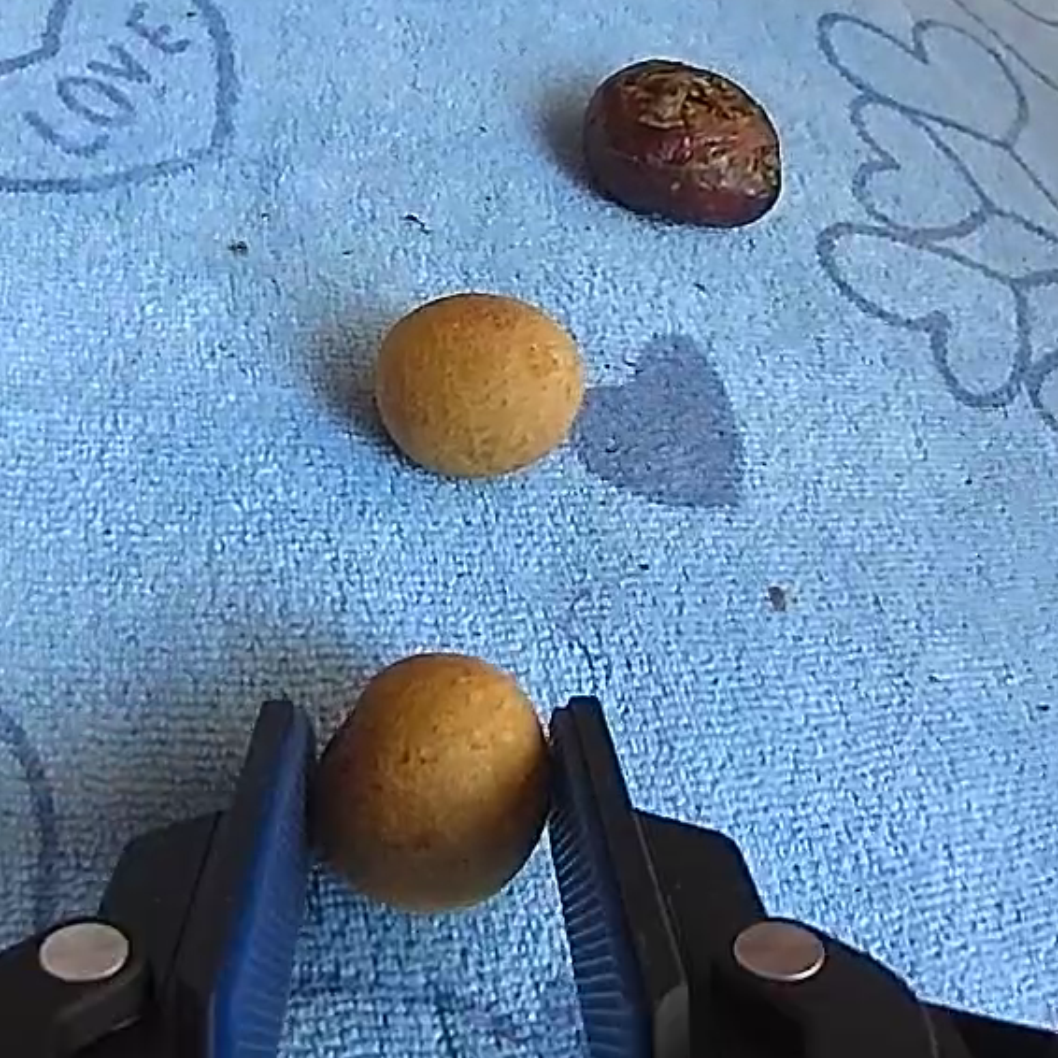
**A curtain is lowered over the photo from its top edge. Which of the small tan round fruit near x=425, y=804 or the dark brown fruit near x=685, y=146 gets covered first?**
the dark brown fruit

**Moving your eyes downward from the top of the picture, which do you hit first: the dark brown fruit near x=685, y=146 or the small tan round fruit near x=425, y=804?**
the dark brown fruit

**Sliding the dark brown fruit near x=685, y=146 away from the small tan round fruit near x=425, y=804? Push it right or left, as the camera sees it?**
right

